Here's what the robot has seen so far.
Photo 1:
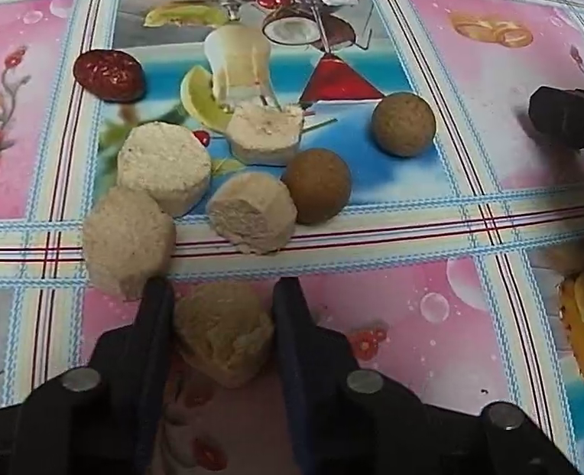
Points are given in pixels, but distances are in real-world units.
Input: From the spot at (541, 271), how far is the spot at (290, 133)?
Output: 100 mm
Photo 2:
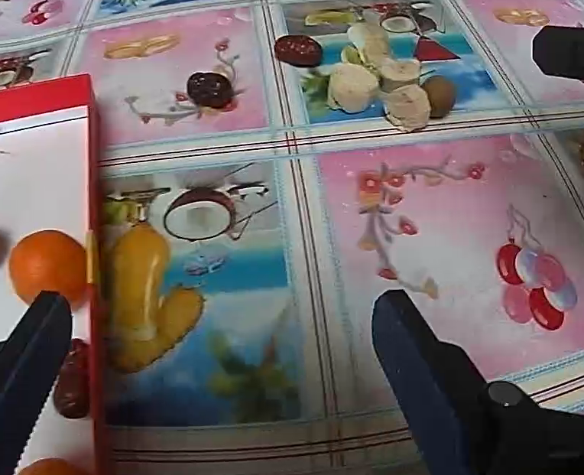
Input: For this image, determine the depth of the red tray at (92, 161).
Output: 199 mm
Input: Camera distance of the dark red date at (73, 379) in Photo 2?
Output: 154 mm
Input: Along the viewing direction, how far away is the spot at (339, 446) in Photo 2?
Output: 157 mm
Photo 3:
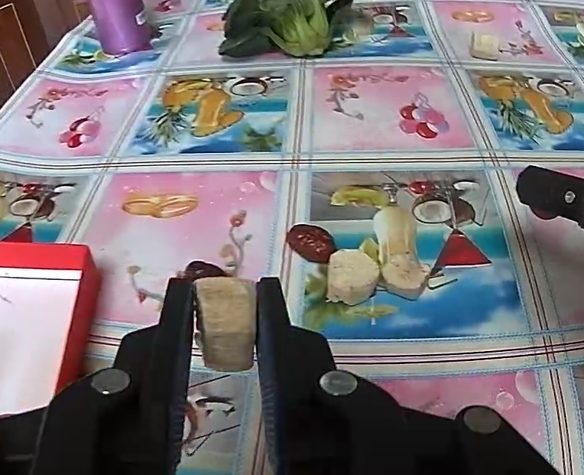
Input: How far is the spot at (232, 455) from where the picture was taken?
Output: 196 mm
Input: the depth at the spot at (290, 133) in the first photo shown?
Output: 146 mm
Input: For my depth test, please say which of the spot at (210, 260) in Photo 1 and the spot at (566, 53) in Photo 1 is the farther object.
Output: the spot at (566, 53) in Photo 1
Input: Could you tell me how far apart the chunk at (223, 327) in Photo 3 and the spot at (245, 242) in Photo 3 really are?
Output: 172 mm
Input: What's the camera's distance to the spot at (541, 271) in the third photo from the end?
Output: 150 mm
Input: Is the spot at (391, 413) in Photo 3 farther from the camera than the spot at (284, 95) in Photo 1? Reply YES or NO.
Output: NO
